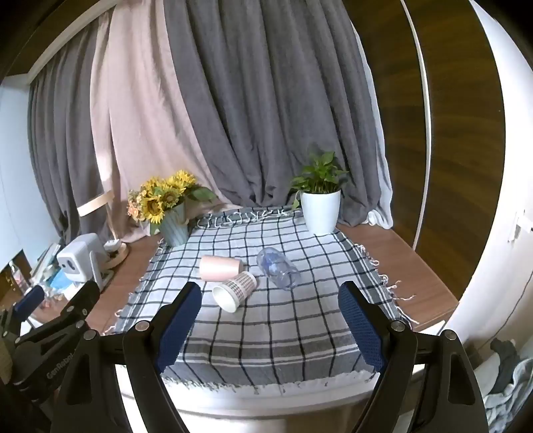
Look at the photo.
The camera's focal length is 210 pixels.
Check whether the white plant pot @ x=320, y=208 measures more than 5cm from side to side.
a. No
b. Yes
b.
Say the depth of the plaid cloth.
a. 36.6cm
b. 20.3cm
a.
